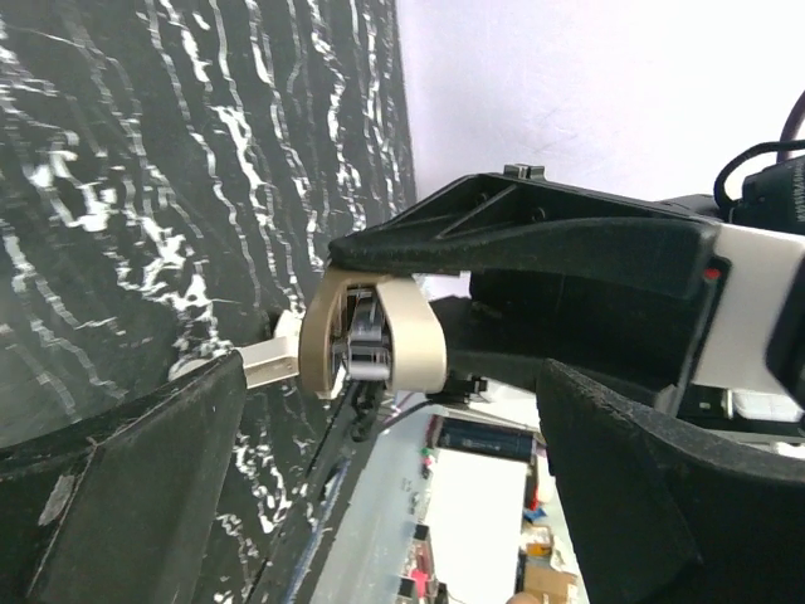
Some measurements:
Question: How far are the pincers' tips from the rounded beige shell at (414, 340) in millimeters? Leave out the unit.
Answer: 14

